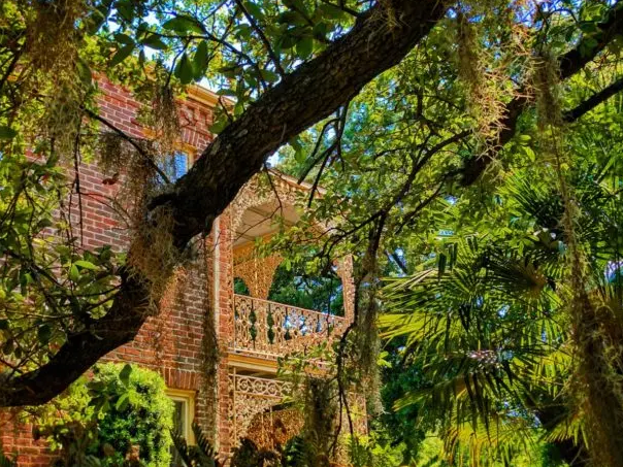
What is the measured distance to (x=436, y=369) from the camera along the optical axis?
6414 millimetres

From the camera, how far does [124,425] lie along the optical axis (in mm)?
7990

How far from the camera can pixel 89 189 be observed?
848cm

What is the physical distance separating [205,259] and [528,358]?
3741 mm

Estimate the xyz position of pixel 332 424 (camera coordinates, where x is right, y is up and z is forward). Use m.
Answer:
(0.09, -0.83, 3.22)

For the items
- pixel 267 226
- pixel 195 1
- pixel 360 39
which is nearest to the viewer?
pixel 360 39

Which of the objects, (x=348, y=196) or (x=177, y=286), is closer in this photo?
(x=177, y=286)

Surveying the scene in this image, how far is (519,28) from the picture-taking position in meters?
2.47

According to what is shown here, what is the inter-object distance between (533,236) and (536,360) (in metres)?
1.00

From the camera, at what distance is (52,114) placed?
220cm

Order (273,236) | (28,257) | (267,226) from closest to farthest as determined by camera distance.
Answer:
(28,257) → (273,236) → (267,226)

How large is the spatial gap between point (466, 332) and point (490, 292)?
386 millimetres

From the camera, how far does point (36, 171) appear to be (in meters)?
3.16

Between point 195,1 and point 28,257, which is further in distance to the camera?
point 195,1

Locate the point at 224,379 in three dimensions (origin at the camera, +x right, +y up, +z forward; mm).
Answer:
(-1154, -1925, 9609)

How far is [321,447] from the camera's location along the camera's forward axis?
2596 mm

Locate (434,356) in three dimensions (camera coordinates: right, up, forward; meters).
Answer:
(1.06, -1.06, 6.40)

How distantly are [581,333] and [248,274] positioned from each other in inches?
363

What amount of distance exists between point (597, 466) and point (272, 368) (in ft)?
26.3

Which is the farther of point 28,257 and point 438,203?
point 438,203

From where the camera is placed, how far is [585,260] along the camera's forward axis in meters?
3.15

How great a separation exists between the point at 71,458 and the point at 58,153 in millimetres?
1446

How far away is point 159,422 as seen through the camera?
817 centimetres
